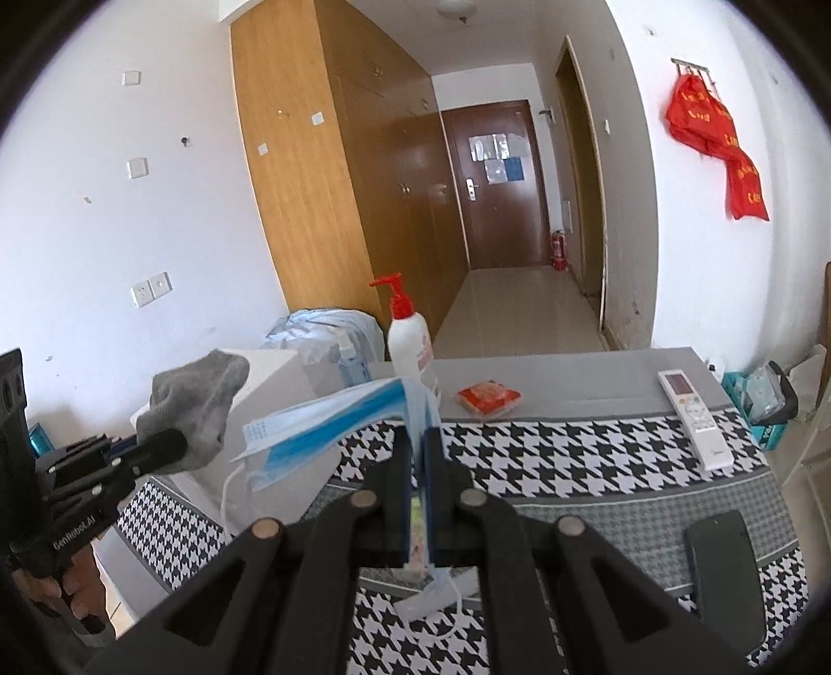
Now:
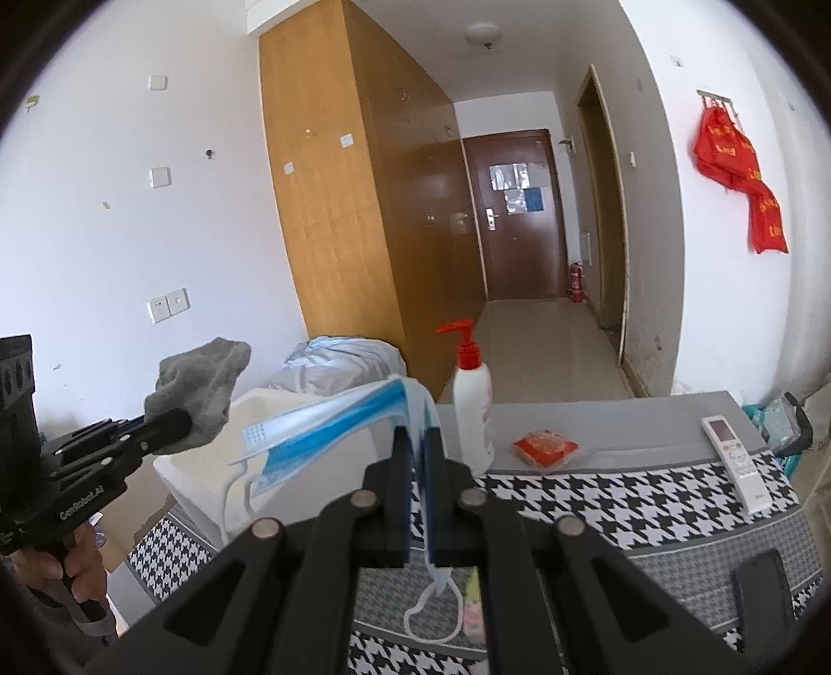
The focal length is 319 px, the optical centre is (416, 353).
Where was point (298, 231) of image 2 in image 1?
[275, 209]
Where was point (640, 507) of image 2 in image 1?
[582, 455]
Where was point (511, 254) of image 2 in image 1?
[493, 224]
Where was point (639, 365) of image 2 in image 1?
[618, 331]
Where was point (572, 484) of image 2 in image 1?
[512, 431]
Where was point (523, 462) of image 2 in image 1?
[465, 410]
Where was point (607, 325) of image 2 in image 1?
[589, 292]
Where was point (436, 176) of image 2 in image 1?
[412, 149]
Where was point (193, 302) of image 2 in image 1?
[175, 285]
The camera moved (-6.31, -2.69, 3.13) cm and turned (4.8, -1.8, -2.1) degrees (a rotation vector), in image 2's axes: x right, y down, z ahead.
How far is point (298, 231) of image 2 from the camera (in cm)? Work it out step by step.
Same point in image 1: (275, 209)
Lens distortion: too large to triangulate
Estimated depth ≈ 148.4 cm
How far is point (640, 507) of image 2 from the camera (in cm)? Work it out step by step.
Same point in image 1: (582, 455)
Lens distortion: too large to triangulate
Estimated depth ≈ 26.5 cm
